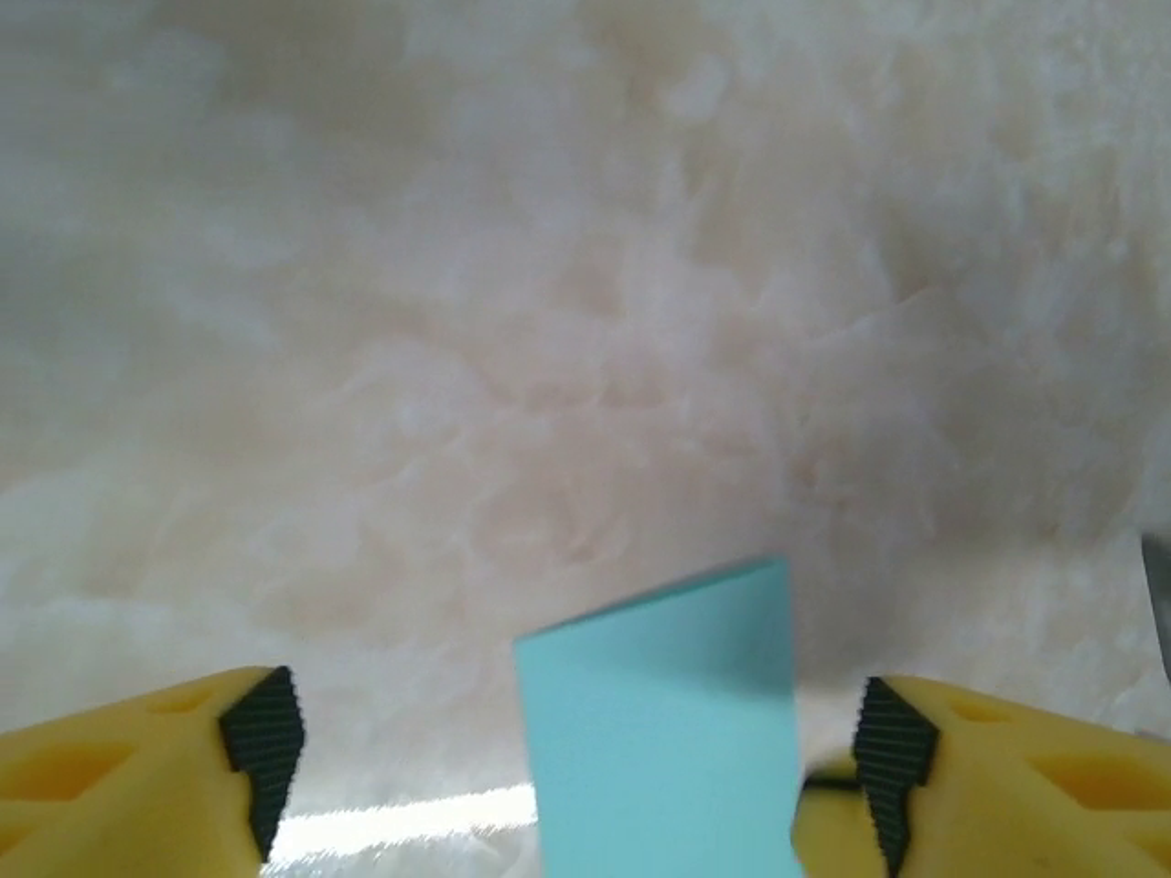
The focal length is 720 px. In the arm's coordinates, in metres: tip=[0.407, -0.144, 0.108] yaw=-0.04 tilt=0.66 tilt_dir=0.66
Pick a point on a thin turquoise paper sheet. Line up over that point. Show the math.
Thin turquoise paper sheet: pixel (661, 712)
Going straight down, the gripper lands at: (382, 569)
Gap right in the picture ≈ 0.084 m
Gap up in the picture ≈ -0.053 m
Picture right, in the arm's axes = (cos(yaw), sin(yaw)) = (cos(-0.04), sin(-0.04)) = (0.999, -0.040)
Picture up, in the arm's axes = (-sin(yaw), cos(yaw)) = (0.040, 0.999)
Move = gap right × picture right + gap up × picture up = 0.084 × (0.999, -0.040) + (-0.053) × (0.040, 0.999) = (0.082, -0.056) m
New position = tip + move = (0.407, -0.144) + (0.082, -0.056) = (0.489, -0.200) m
Distance to move = √(0.082² + (-0.056)²) = 0.099 m
Lined up to begin with (within 0.02 m)? 0.099 ≥ 0.02, so no
